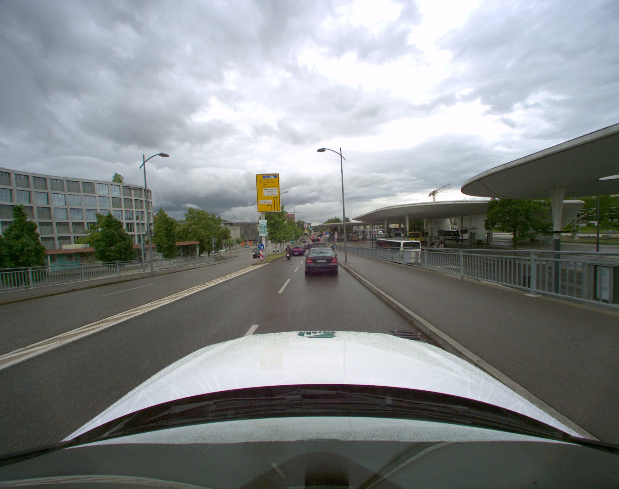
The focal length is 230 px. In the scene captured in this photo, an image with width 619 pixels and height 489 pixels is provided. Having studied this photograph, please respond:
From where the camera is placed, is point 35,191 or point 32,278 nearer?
point 32,278

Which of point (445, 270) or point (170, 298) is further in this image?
point (445, 270)

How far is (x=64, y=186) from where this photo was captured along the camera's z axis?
2355 inches

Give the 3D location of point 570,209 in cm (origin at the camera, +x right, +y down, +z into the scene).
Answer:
(4540, -596, 4099)

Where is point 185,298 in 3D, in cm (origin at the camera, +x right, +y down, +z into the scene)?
(-380, 162, 684)

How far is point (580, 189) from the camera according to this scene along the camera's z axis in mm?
18130

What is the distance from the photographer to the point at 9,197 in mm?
51739

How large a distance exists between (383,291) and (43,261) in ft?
54.9

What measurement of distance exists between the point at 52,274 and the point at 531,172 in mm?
25011

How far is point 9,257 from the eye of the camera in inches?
430

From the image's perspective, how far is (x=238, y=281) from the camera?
9858 millimetres

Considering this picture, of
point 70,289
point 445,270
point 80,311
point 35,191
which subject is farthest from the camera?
point 35,191

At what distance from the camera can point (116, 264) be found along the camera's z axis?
15857mm

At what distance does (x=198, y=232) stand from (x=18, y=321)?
1811 inches

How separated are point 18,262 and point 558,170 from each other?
86.9 ft

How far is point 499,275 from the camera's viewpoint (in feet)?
19.9

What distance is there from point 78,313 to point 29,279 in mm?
9915

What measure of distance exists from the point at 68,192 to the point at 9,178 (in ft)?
31.4

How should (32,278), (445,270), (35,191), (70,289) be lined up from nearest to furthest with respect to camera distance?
(445,270) < (70,289) < (32,278) < (35,191)

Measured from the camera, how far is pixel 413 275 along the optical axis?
905cm

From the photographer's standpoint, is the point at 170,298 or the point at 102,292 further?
the point at 102,292

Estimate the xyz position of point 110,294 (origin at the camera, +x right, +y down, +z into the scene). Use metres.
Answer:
(-7.92, 1.97, 9.04)

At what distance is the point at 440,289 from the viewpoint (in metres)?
6.35
